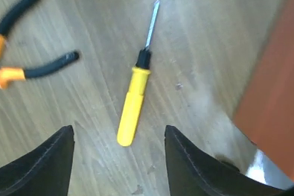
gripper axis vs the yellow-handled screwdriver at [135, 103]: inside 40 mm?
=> No
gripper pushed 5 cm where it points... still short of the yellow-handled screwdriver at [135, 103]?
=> Yes
